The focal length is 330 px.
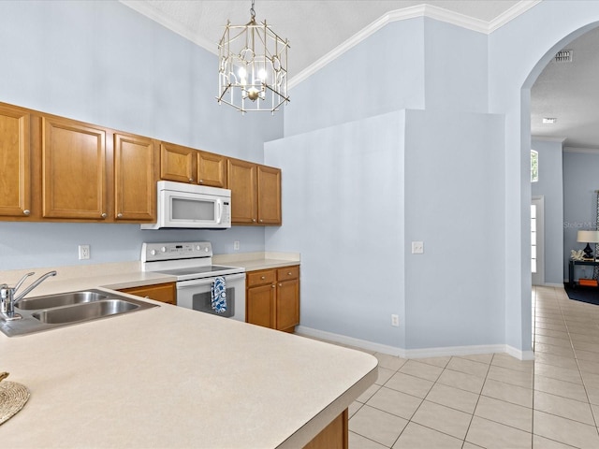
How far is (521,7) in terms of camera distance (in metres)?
3.15

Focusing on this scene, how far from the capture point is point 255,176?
3861 mm

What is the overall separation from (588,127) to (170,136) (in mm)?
7232

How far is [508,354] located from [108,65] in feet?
15.1

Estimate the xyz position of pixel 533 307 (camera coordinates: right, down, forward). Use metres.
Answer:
(3.66, 1.29, 5.15)

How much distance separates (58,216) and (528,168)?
4006 millimetres

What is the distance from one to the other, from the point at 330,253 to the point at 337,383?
2.91 m

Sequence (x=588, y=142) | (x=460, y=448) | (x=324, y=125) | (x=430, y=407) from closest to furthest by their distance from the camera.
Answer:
(x=460, y=448) → (x=430, y=407) → (x=324, y=125) → (x=588, y=142)

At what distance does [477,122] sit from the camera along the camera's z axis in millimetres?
3301

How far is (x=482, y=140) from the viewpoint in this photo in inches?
130

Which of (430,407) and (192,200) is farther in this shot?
(192,200)

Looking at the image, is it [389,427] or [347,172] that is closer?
[389,427]

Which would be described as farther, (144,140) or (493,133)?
(493,133)

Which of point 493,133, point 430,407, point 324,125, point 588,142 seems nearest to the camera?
point 430,407

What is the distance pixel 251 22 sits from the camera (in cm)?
182

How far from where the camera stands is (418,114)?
3.21 meters

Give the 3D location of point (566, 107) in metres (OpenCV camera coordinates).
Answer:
(4.25, -1.87, 5.25)

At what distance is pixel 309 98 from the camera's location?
452 centimetres

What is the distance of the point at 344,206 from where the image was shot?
361 centimetres

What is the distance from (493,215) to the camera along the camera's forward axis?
334 centimetres

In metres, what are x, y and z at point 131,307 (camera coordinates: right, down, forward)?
(-0.85, 0.42, 1.66)

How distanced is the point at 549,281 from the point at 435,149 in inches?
220

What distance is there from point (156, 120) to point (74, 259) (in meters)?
1.49
